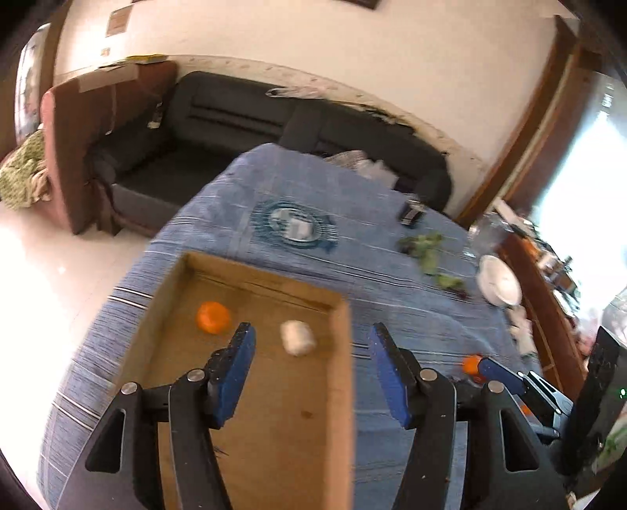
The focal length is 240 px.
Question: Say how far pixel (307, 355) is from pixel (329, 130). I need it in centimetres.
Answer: About 121.5 cm apart.

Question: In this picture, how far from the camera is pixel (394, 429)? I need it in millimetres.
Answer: About 223 mm from the camera.

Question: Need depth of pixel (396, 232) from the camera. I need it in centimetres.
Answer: It's about 51.8 cm away.

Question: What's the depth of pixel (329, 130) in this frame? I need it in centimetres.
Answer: Roughly 115.0 cm from the viewpoint.

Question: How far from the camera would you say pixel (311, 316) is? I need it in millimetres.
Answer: Depth: 294 mm.

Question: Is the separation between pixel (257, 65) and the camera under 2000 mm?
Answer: yes

